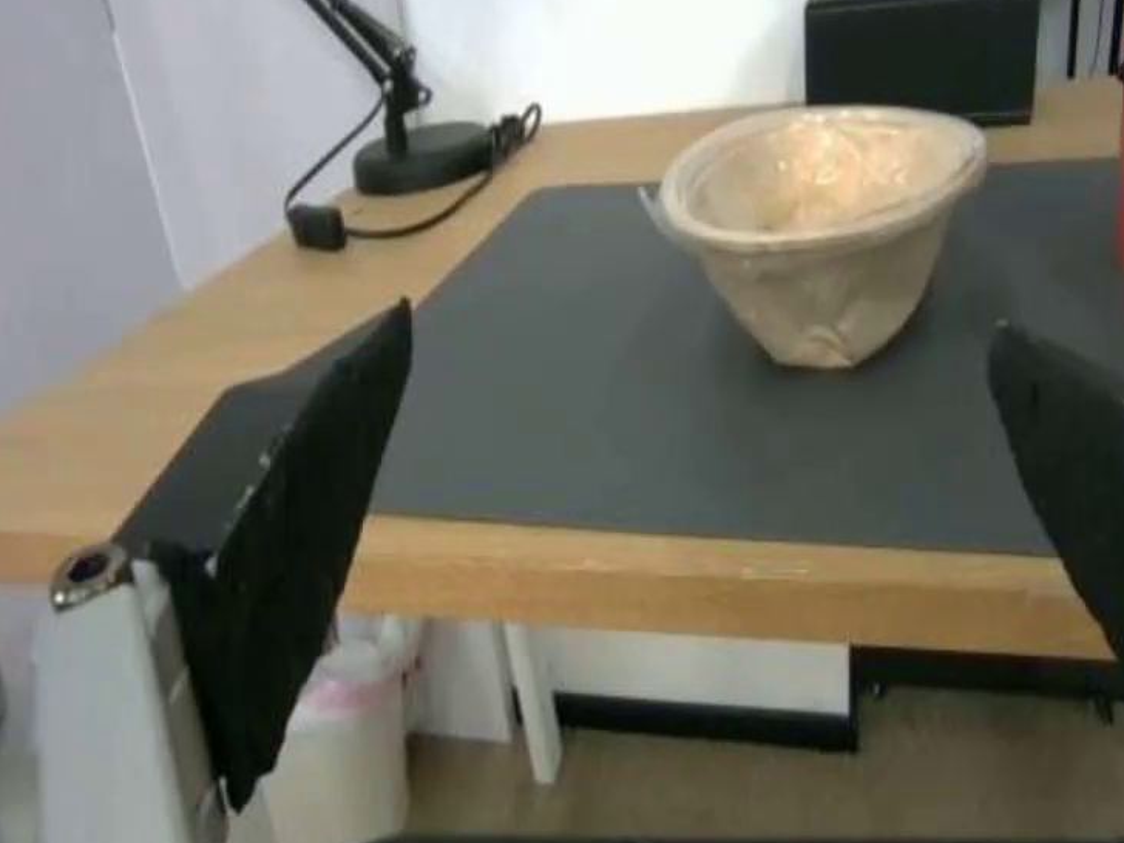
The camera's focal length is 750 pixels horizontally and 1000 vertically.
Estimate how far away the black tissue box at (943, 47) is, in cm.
63.3
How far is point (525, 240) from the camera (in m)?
0.570
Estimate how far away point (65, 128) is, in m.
0.912
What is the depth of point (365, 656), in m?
1.092
